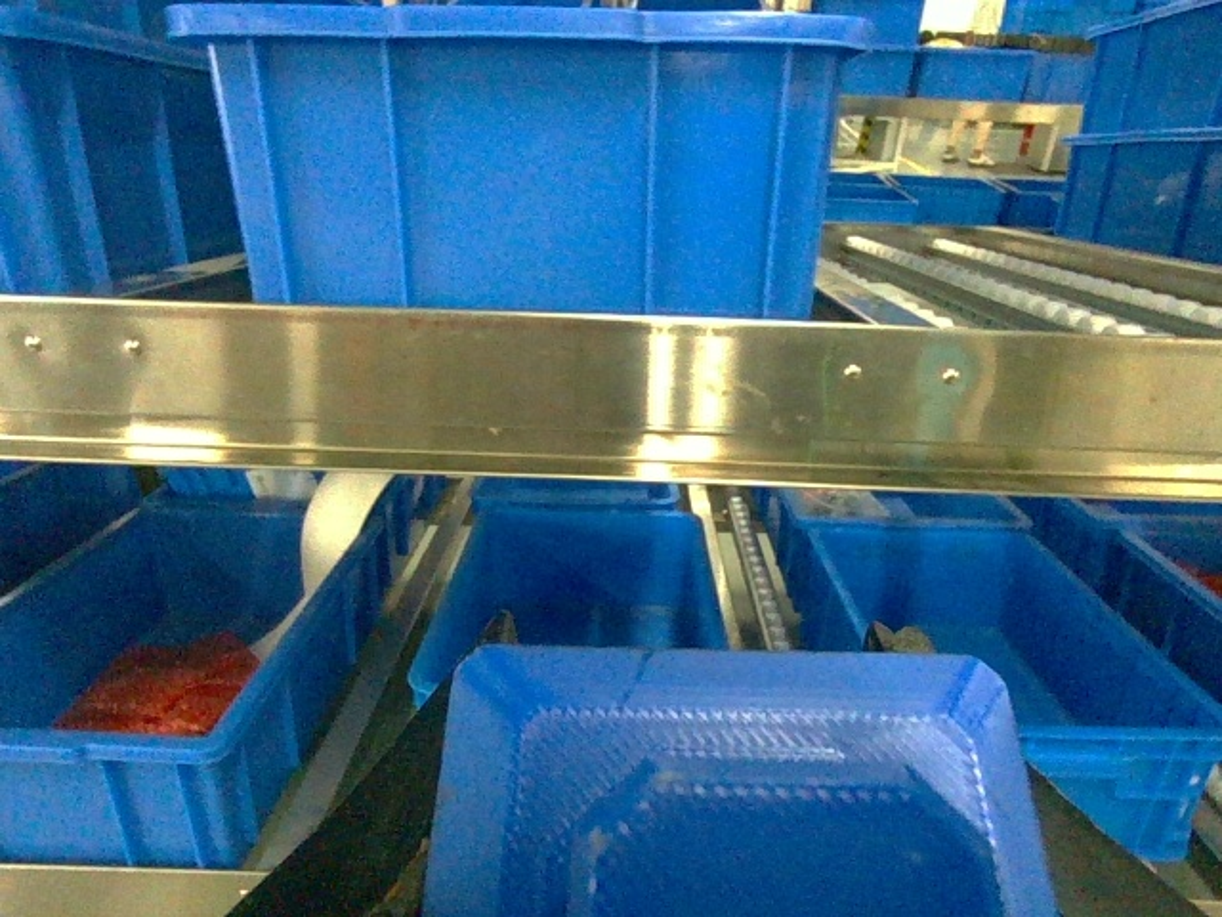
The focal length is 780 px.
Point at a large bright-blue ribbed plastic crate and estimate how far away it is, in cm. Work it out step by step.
Location: (451, 157)
Edges: (229, 148), (825, 167)
Apparent span = √((825 - 229)² + (167 - 148)²) = 596 px
Physical span ≈ 30.5 cm
Distance from the camera = focal length × physical span / apparent span = 780 × 30.5 / 596 = 39.9 cm
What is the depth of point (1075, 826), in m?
0.062
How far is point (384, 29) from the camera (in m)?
0.367
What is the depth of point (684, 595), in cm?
115.4
